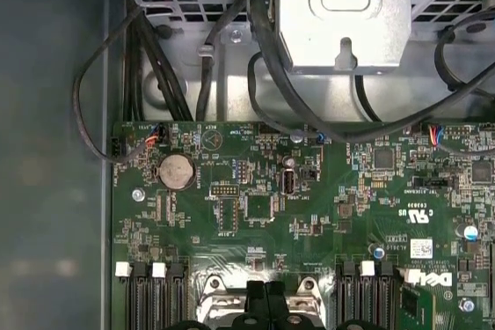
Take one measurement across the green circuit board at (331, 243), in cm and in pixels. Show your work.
Actual size ≈ 22.5 cm
Edge pixels: (112, 238), (491, 247)
Size in pixels = √((491 - 112)² + (247 - 238)²) = 379 px
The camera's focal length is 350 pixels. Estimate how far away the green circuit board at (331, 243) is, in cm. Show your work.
Distance = focal length · actual size / size in pixels = 350 · 22.5 / 379 = 20.8 cm
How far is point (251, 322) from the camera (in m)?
0.111
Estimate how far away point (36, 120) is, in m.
0.142
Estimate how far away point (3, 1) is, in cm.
12.1
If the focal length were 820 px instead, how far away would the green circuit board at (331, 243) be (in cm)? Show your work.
Distance = focal length · actual size / size in pixels = 820 · 22.5 / 379 = 48.7 cm
